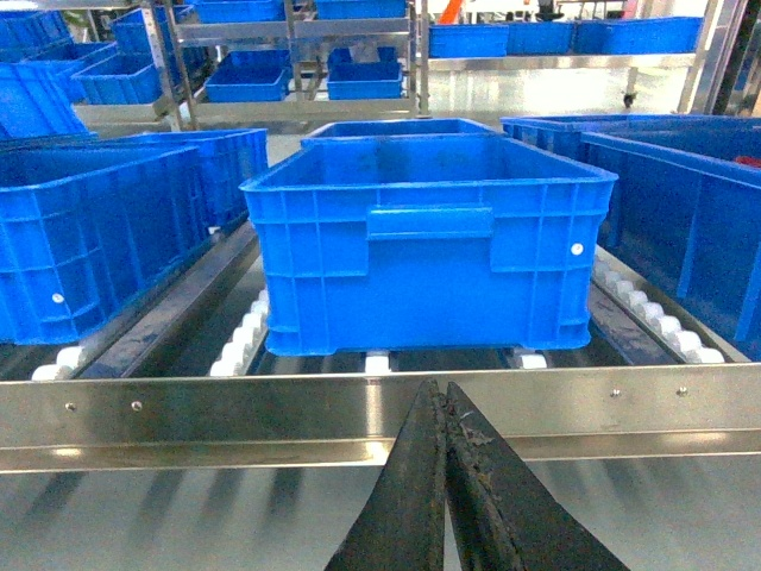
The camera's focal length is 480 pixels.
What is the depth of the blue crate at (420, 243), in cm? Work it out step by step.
Actual size ≈ 28.9 cm
Endpoints: (262, 248), (595, 239)
Apparent size = √((595 - 262)² + (248 - 239)²) = 333 px
Distance from the camera = focal length · actual size / apparent size = 480 · 28.9 / 333 = 41.7 cm
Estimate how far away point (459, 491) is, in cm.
7.6
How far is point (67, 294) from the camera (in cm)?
47.9
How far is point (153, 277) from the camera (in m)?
0.64
